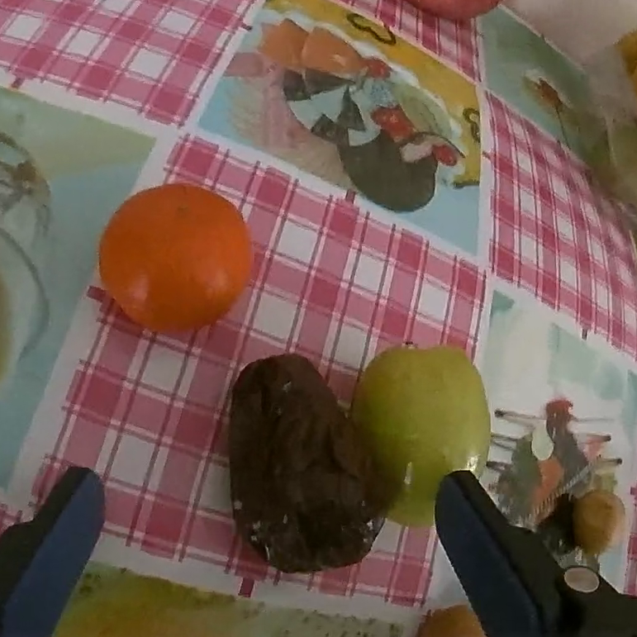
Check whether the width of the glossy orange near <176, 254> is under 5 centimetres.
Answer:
Yes
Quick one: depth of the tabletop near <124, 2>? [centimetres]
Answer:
16.4 centimetres
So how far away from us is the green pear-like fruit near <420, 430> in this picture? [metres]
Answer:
0.118 metres
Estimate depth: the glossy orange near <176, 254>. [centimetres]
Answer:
11.5 centimetres
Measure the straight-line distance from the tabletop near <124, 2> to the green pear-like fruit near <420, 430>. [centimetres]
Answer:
18.6 centimetres
